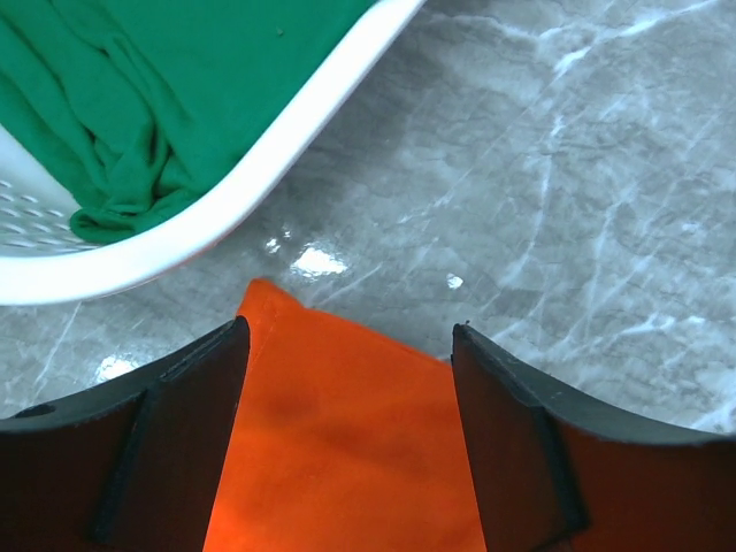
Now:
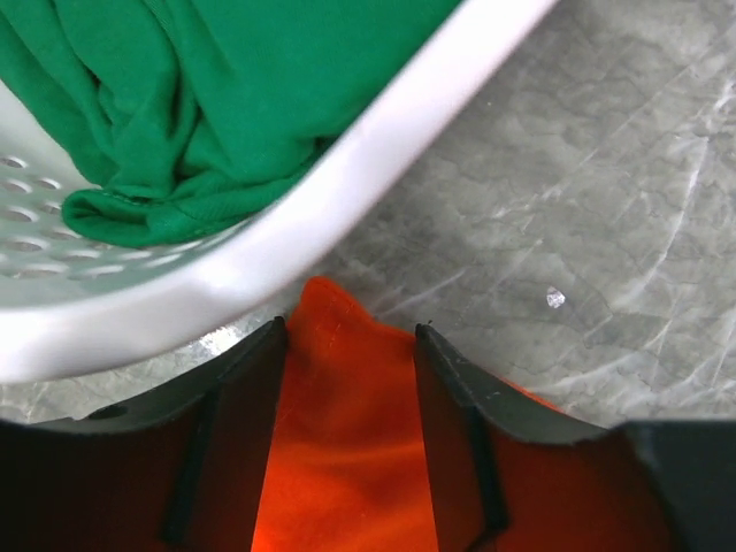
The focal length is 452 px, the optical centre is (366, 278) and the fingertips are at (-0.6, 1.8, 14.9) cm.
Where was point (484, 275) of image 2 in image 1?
[397, 267]
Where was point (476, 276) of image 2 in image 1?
[390, 269]
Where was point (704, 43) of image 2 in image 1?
[536, 91]
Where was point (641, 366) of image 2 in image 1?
[528, 330]
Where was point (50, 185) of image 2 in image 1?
[55, 214]
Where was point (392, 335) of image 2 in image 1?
[329, 319]
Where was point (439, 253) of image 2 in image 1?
[360, 253]
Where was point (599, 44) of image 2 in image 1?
[463, 95]
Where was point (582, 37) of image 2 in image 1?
[450, 91]
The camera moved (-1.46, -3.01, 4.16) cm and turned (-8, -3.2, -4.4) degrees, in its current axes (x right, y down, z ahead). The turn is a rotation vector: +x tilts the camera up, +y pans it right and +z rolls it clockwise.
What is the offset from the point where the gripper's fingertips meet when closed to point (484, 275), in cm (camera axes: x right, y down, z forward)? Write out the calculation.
In image 1: (397, 267)
Lens distortion: small
Without the rotation = (397, 267) rotated by (8, 3.2, 4.4) degrees = (426, 206)
Shift in y = 206 - 275 = -69 px
Pixels from centre = 206 - 278 = -72 px
Depth = (focal length * move down - pixels from centre * move ahead) / shift = (452 * (-3.01) - (-72) * 4.16) / (-69) = (-1360.52 - (-299.52)) / (-69) = -1061 / (-69) = 15.4 cm
Right of the camera = (x - centre x) * depth / focal length = (484 - 366) * 15.4 / 452 = 4.0 cm
Down from the camera = (y - centre y) * depth / focal length = (275 - 278) * 15.4 / 452 = -0.1 cm
Offset = (right, down, depth) - fingertips = (4.0, -0.1, 15.4) - (-0.6, 1.8, 14.9) = (4.6, -1.9, 0.5) cm
If I closed now, would that point be between the fingertips? no
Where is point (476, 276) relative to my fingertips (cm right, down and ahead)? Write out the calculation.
In image 1: (390, 269)
Lens distortion: small
Without the rotation = (390, 269) rotated by (8, 3.2, 4.4) degrees = (419, 208)
Shift in y = 208 - 276 = -68 px
Pixels from centre = 208 - 278 = -70 px
Depth = (focal length * move down - pixels from centre * move ahead) / shift = (452 * (-3.01) - (-70) * 4.16) / (-68) = (-1360.52 - (-291.2)) / (-68) = -1069.32 / (-68) = 15.7 cm
Right of the camera = (x - centre x) * depth / focal length = (476 - 366) * 15.7 / 452 = 3.8 cm
Down from the camera = (y - centre y) * depth / focal length = (276 - 278) * 15.7 / 452 = -0.1 cm
Offset = (right, down, depth) - fingertips = (3.8, -0.1, 15.7) - (-0.6, 1.8, 14.9) = (4.4, -1.9, 0.8) cm
If I closed now, would that point be between the fingertips? no
